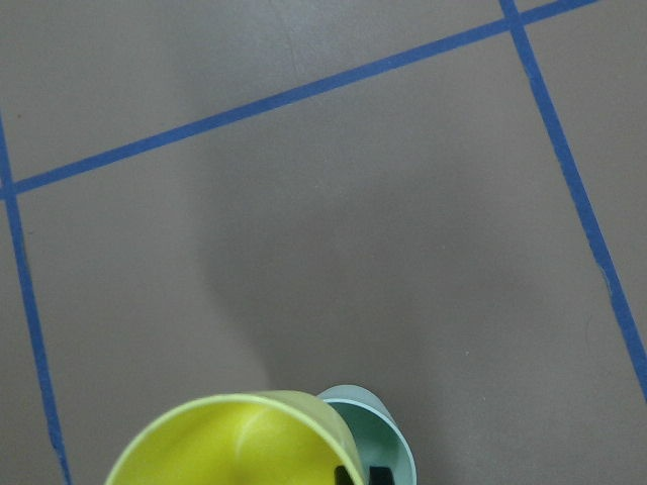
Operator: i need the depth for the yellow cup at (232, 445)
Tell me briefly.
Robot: Roughly 215 millimeters from the viewpoint.
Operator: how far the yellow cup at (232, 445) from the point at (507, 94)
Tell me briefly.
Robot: Close to 295 millimeters.
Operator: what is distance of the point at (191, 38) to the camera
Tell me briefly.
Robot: 372 millimeters or so.
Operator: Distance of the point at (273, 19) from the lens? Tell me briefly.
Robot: Roughly 366 millimeters from the viewpoint.
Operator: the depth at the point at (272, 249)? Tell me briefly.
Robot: Depth: 347 millimeters.
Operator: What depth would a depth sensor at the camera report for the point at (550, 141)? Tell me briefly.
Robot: Somewhere near 332 millimeters.
